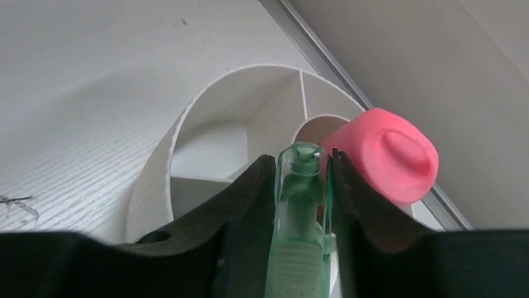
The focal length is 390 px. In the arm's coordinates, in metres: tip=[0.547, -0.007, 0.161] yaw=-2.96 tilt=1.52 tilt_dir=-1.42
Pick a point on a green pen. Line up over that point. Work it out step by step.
Green pen: at (298, 265)
Where the gripper would land: (303, 160)
Error right in the picture ≈ -0.001 m
Error up in the picture ≈ -0.038 m
Picture right, in the arm's axes = (cos(yaw), sin(yaw)) = (cos(-2.96), sin(-2.96)) = (-0.984, -0.181)
Picture up, in the arm's axes = (-sin(yaw), cos(yaw)) = (0.181, -0.984)
Move = error right · picture right + error up · picture up = -0.001 · (-0.984, -0.181) + (-0.038) · (0.181, -0.984) = (-0.006, 0.038) m
Target = tip + move = (0.547, -0.007) + (-0.006, 0.038) = (0.541, 0.031) m
Length of the move = √((-0.006)² + 0.038²) = 0.038 m
Lined up before the move (within 0.02 m)? 0.038 ≥ 0.02, so no
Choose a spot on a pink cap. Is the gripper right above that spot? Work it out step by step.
Pink cap: at (389, 157)
Where the gripper would land: (303, 160)
Error right in the picture ≈ 0.028 m
Error up in the picture ≈ 0.002 m
Picture right, in the arm's axes = (cos(yaw), sin(yaw)) = (cos(-2.96), sin(-2.96)) = (-0.984, -0.181)
Picture up, in the arm's axes = (-sin(yaw), cos(yaw)) = (0.181, -0.984)
Move = error right · picture right + error up · picture up = 0.028 · (-0.984, -0.181) + 0.002 · (0.181, -0.984) = (-0.027, -0.007) m
Target = tip + move = (0.547, -0.007) + (-0.027, -0.007) = (0.520, -0.014) m
Length of the move = √((-0.027)² + (-0.007)²) = 0.028 m
Lined up (within 0.02 m)? 0.028 ≥ 0.02, so no
